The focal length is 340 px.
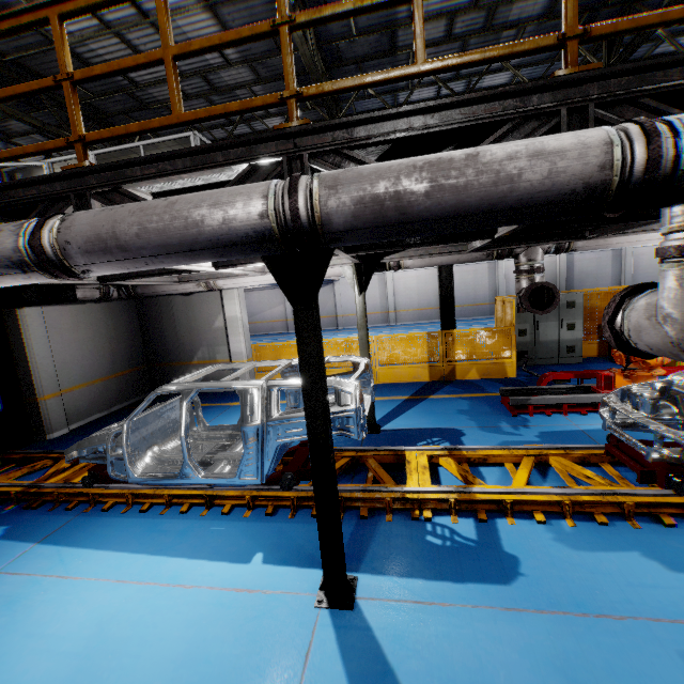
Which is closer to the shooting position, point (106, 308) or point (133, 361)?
point (106, 308)

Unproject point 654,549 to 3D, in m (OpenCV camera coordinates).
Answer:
(3.20, 2.13, 3.50)

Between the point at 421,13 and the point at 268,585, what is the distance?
5142mm

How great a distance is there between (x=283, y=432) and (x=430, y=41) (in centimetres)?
1065

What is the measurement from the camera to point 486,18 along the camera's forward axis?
841cm

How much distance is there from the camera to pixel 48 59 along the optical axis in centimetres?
838

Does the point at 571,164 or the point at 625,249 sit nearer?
the point at 571,164

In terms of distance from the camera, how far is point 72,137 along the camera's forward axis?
3.03 metres

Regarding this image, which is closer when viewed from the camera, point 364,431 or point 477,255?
point 364,431

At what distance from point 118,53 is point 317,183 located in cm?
1021

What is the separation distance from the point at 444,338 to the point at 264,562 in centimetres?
776

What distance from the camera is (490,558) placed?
359cm

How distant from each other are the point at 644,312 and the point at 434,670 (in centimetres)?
305

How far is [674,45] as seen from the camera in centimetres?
896

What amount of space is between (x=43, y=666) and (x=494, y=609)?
12.9ft

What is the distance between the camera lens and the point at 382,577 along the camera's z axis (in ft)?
11.4

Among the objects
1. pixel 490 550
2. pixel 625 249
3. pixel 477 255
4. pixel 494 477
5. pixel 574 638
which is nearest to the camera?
pixel 574 638

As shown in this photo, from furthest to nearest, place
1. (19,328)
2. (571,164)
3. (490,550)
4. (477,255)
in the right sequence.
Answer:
(19,328), (477,255), (490,550), (571,164)

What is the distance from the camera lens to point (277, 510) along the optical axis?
4750 millimetres

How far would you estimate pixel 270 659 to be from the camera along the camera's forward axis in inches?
110

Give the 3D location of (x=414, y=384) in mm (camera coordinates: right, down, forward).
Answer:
(2141, 1253, 10148)

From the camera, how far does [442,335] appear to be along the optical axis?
10031 millimetres

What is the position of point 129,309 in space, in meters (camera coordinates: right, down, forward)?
(-6.93, -1.06, 11.16)
